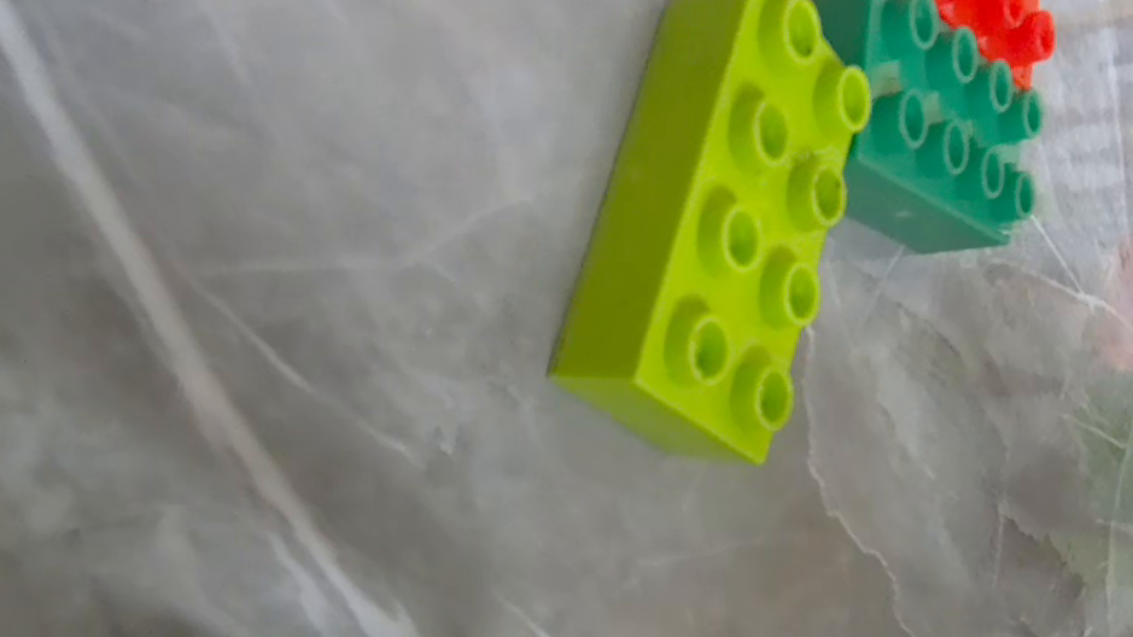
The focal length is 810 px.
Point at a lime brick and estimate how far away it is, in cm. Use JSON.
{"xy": [698, 298], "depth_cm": 11.5}
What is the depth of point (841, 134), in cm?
13.1
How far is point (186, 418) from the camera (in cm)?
9.1
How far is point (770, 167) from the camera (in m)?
0.118
